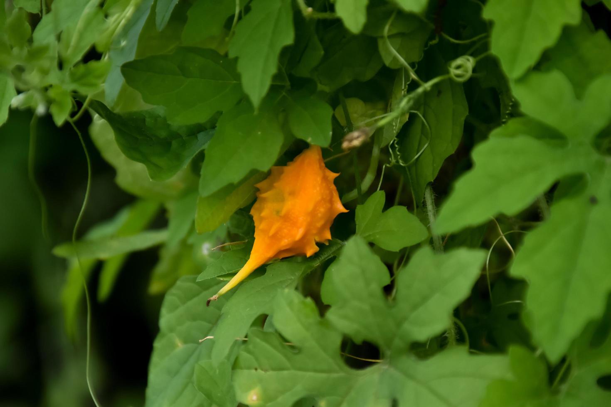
* **direct distance the blurred leaf near (412, 293)–the plant stem near (437, 250):** 5.1 centimetres.
* **the blurred leaf near (412, 293) distance to camera:** 24.5 centimetres.
* **measured distance the surface at (577, 295) to the orange bitter gourd fruit near (292, 212):** 10.0 centimetres.
* **the plant stem near (437, 250) depth from viewpoint:** 29.4 centimetres.
* **camera-to-surface at (577, 295) distance:** 22.5 centimetres.
* **measured depth of the surface at (410, 292):** 24.5 centimetres.
